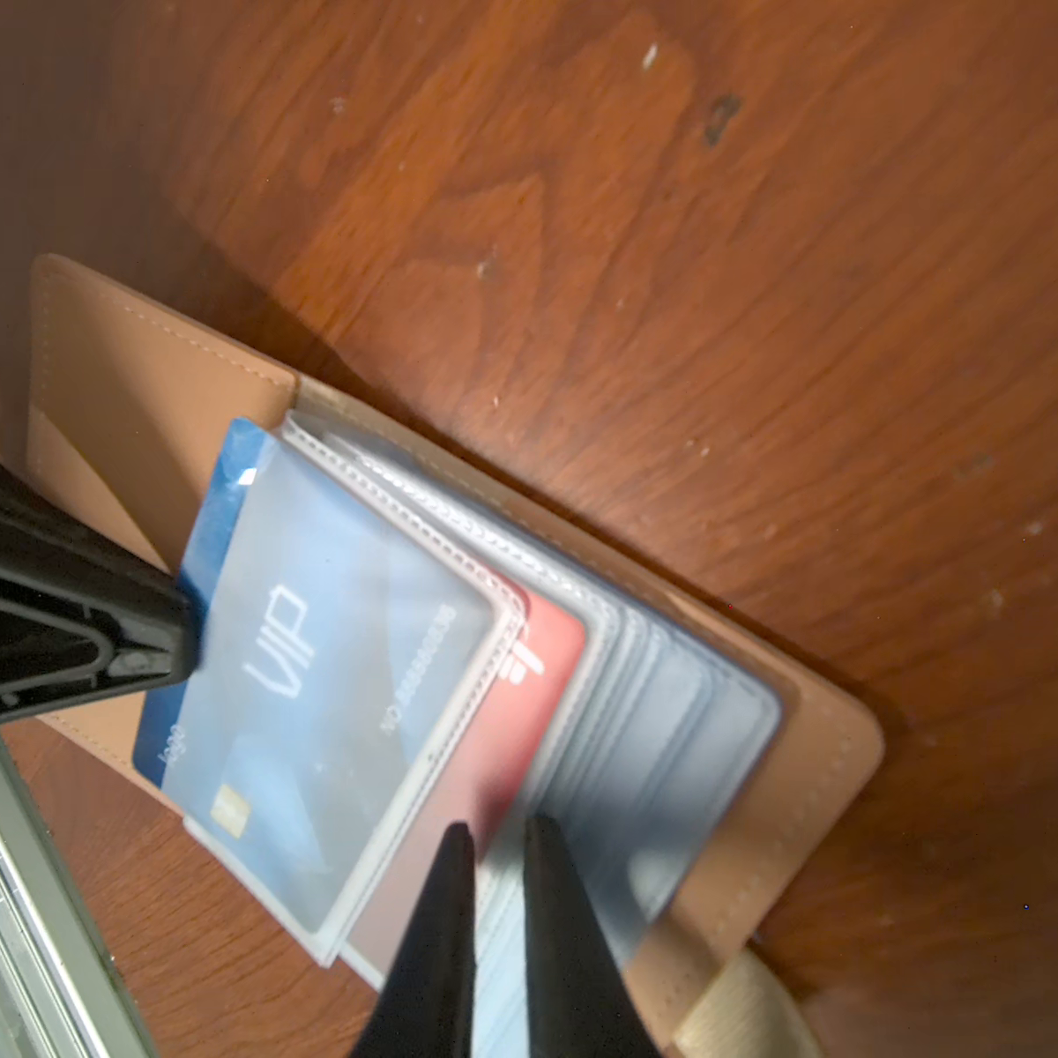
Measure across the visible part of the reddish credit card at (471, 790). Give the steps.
True size ≈ 1.3 cm
Opposite edges: (440, 774), (508, 809)
Size in the image = √((508 - 440)² + (809 - 774)²) = 76 px
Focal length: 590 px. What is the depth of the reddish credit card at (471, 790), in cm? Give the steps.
Distance = focal length × true size / size in the image = 590 × 1.3 / 76 = 10.1 cm
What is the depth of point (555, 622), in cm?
8.8
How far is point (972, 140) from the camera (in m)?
0.060
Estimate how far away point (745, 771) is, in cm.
8.1
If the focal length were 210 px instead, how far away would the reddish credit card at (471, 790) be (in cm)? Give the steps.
Distance = focal length × true size / size in the image = 210 × 1.3 / 76 = 3.6 cm
